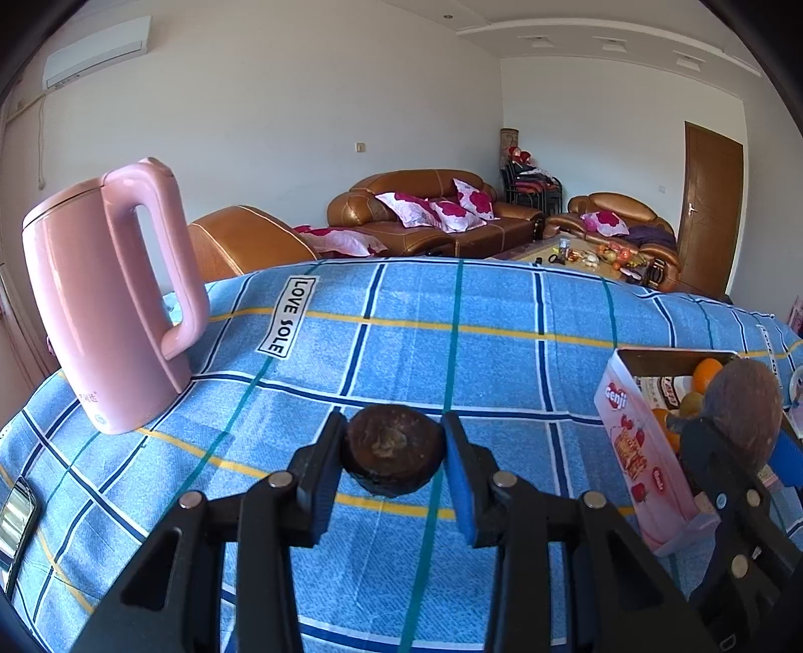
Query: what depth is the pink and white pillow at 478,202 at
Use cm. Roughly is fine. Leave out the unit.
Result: 266
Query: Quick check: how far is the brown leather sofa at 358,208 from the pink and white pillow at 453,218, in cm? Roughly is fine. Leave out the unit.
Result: 74
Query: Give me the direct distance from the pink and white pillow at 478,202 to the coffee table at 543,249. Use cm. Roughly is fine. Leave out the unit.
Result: 130
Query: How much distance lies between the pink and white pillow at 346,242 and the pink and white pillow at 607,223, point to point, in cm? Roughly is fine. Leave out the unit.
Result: 280
